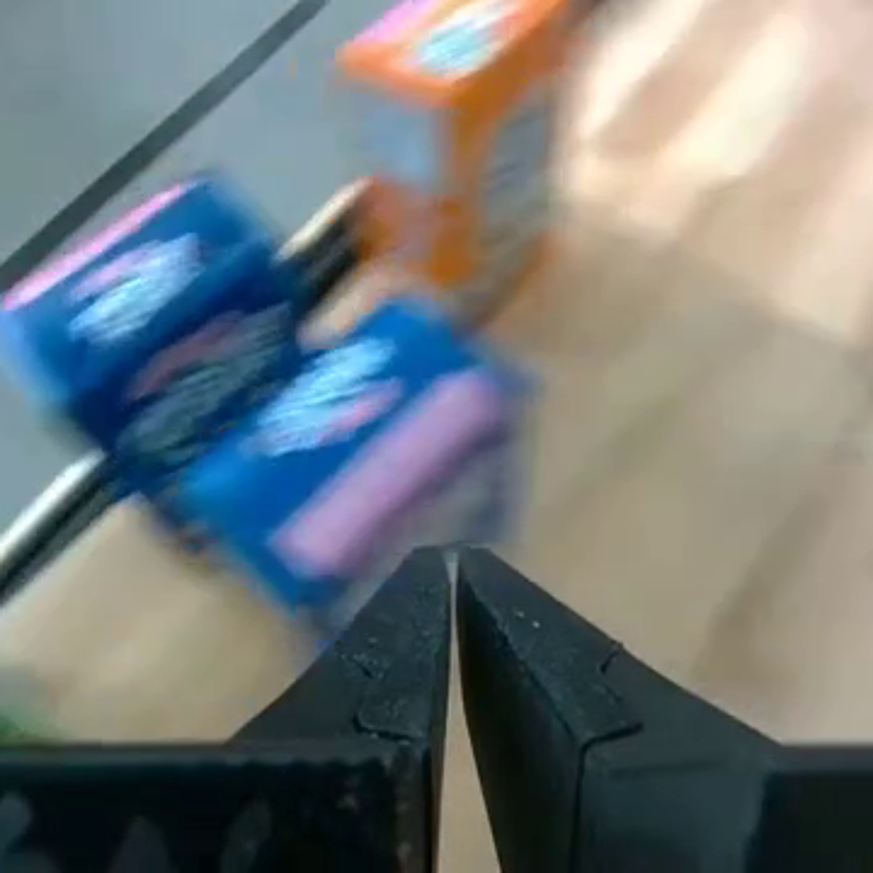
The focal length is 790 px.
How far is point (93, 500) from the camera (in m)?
0.330
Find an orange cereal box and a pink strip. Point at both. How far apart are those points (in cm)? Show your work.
Orange cereal box: pixel (452, 69), depth ≈ 22.0 cm
Pink strip: pixel (328, 537), depth ≈ 15.5 cm
Gap across the image ≈ 12.8 cm
Depth gap = 22.0 - 15.5 = 6.5 cm
Total distance = sqrt(gap across the image^2 + depth gap^2) = sqrt(12.8^2 + 6.5^2) = 14.4 cm
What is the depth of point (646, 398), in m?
0.303
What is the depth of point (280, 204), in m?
1.610
